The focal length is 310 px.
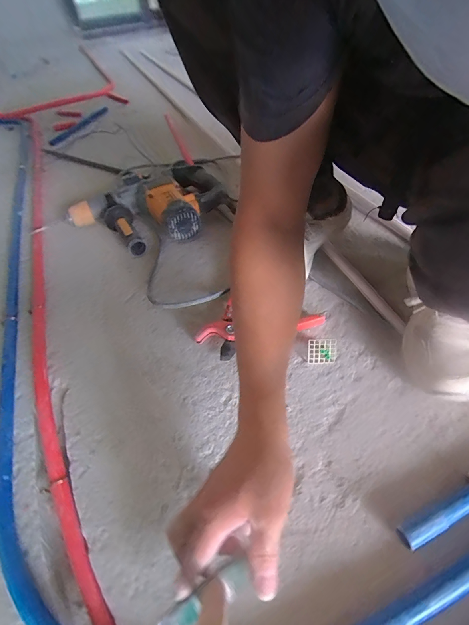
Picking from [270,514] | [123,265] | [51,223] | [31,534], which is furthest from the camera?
[51,223]

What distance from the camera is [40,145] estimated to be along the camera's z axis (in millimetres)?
1155

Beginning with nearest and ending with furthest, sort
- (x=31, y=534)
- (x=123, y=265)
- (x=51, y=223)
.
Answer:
1. (x=31, y=534)
2. (x=123, y=265)
3. (x=51, y=223)

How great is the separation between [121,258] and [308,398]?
19.14 inches

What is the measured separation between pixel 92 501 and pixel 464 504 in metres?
0.424

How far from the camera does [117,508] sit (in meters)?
0.374

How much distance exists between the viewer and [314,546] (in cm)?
34.0

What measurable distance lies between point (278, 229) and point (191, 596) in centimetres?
35.3

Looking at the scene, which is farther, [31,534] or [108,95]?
[108,95]

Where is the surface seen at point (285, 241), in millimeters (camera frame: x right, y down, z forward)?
(55, -76, 335)

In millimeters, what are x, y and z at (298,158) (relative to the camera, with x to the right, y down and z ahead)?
(57, -138, 281)

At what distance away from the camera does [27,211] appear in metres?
0.832

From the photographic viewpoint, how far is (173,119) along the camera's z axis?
1169mm

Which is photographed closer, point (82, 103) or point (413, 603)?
point (413, 603)

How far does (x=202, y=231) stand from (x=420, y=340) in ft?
1.569

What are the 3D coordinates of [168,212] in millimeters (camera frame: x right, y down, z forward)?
(-138, -209, 656)

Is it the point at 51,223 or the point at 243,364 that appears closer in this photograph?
the point at 243,364

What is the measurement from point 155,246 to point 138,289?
0.447ft

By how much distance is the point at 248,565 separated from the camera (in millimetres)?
289

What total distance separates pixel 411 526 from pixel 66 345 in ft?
1.798

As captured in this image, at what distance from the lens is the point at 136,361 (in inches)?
20.19

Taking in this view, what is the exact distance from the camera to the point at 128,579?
1.089ft

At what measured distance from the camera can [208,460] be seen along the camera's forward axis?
0.405 m
